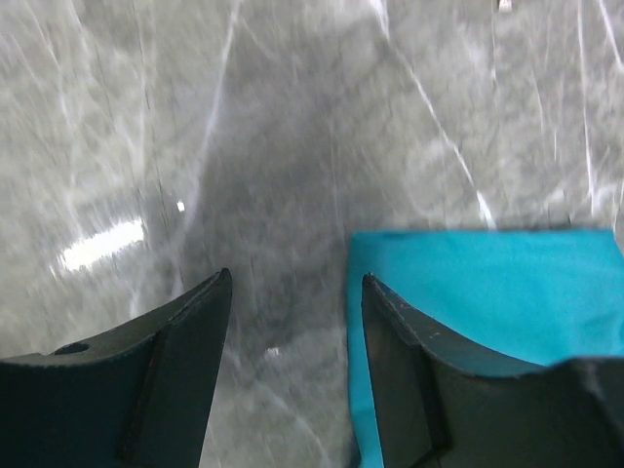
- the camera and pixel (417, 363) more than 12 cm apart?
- no
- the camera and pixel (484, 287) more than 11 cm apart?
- yes
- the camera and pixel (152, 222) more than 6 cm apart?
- yes
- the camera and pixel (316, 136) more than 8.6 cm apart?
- yes
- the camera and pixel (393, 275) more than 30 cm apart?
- no
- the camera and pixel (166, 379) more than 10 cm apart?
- no
